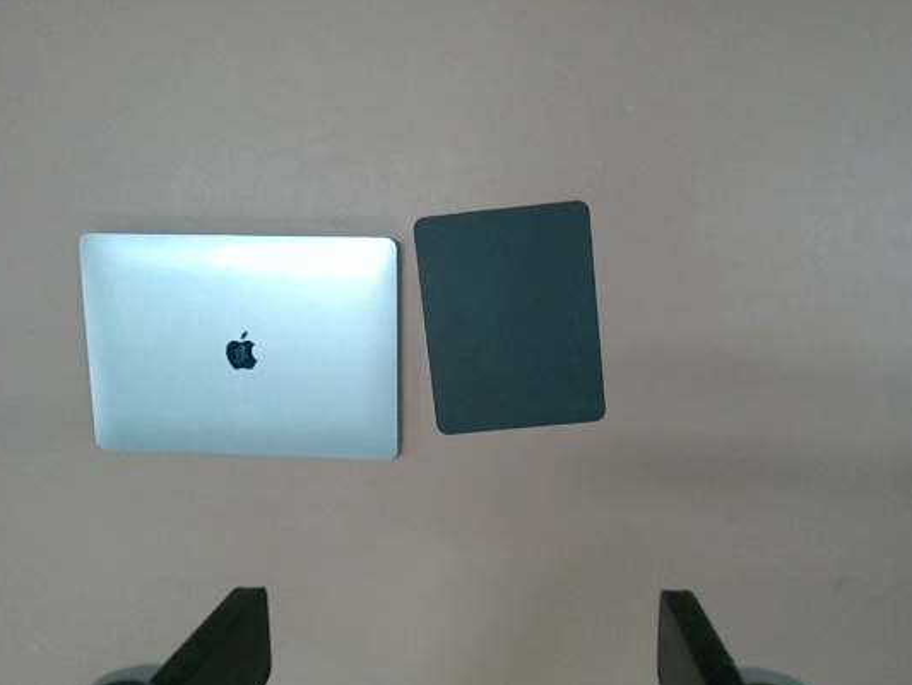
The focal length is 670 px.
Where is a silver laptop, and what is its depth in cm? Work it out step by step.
Position in the image: (243, 345)
Edge pixels: (88, 343), (397, 348)
Size in pixels = sqrt((397 - 88)**2 + (348 - 343)**2) = 309 px
True size ~ 30.1 cm
Depth = focal length * true size / size in pixels = 670 * 30.1 / 309 = 65.3 cm
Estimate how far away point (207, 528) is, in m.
0.67
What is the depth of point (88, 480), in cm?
66.1
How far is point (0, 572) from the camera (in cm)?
68.0
